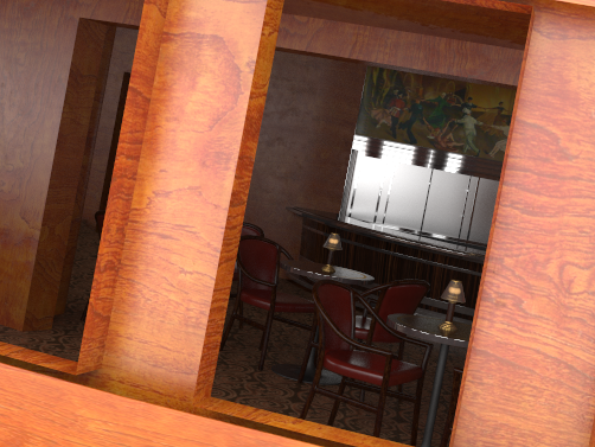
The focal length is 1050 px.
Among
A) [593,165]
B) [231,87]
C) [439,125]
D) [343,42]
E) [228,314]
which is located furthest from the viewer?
[439,125]

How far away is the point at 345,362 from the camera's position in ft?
17.9

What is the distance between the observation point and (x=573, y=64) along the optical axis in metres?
3.26

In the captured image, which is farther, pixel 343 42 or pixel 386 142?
pixel 386 142

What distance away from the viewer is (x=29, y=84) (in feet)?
23.0

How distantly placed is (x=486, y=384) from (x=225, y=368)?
374 centimetres

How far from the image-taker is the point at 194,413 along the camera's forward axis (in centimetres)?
363

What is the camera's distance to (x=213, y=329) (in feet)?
11.5

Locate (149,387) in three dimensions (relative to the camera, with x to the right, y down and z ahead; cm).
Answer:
(-50, 56, 368)

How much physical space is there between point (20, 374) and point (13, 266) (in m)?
3.54

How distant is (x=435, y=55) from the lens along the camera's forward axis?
19.1 feet

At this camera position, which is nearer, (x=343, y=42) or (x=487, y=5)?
(x=487, y=5)

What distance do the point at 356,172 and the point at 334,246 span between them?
334 inches

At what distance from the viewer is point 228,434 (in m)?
3.36

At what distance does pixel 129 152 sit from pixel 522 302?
4.61 ft

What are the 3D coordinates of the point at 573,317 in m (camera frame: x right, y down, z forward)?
(0.87, 0.30, 3.28)

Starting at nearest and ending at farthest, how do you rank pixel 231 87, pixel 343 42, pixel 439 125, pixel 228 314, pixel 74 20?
pixel 231 87
pixel 343 42
pixel 74 20
pixel 228 314
pixel 439 125

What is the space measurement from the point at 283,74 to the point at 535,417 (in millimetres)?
12003

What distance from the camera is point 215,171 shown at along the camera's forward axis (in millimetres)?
3596

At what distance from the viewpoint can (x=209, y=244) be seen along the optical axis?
11.8 ft

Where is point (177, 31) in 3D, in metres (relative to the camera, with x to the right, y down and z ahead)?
(-0.41, -0.66, 3.64)

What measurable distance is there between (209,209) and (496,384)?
1.12 meters

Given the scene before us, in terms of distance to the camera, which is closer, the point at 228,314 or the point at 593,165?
the point at 593,165
